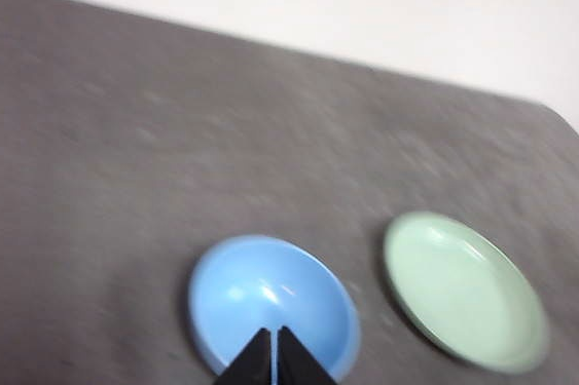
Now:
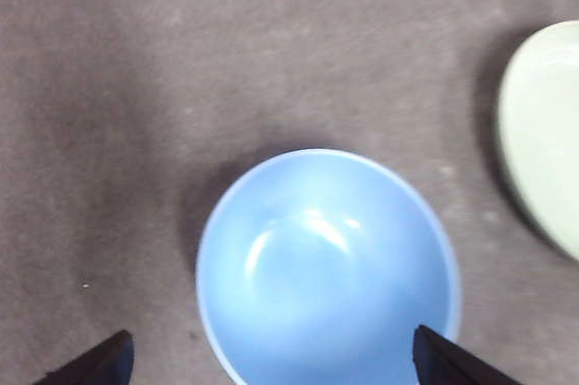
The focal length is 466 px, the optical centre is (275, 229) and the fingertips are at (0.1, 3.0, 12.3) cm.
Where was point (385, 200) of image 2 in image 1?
[312, 277]
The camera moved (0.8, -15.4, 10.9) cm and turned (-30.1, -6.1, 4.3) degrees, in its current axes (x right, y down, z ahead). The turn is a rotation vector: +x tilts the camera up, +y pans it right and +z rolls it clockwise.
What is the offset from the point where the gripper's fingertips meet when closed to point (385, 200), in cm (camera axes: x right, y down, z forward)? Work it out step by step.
Match in image 1: (312, 277)
Lens distortion: small
Corrected for the turn = (312, 277) rotated by (30.1, 6.1, -4.3) degrees = (363, 13)
Shift in y = 13 - 200 = -187 px
Pixels from centre = 13 - 229 = -216 px
Depth = (focal length × move down - pixels from centre × move ahead) / shift = (466 × (-15.4) - (-216) × 10.9) / (-187) = (-7176.4 - (-2354.4)) / (-187) = -4822 / (-187) = 25.8 cm
Right of the camera = (x - centre x) × depth / focal length = (385 - 275) × 25.8 / 466 = 6.1 cm
Down from the camera = (y - centre y) × depth / focal length = (200 - 229) × 25.8 / 466 = -1.6 cm
From the fingertips = (right, down, depth) - fingertips = (6.1, -1.6, 25.8) - (0.1, 3.0, 12.3) = (6.0, -4.6, 13.5) cm
Between the fingers? no
